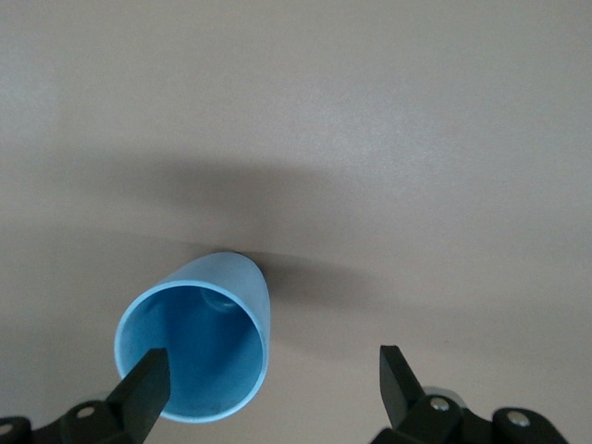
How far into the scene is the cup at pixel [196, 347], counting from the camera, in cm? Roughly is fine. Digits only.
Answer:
24
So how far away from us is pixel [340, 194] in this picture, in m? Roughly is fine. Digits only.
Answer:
0.27
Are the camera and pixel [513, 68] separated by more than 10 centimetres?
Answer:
yep
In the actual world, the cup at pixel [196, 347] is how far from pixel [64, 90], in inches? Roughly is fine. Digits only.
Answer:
8
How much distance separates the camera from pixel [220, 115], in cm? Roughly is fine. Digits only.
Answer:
26
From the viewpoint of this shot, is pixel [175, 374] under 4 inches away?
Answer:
nope
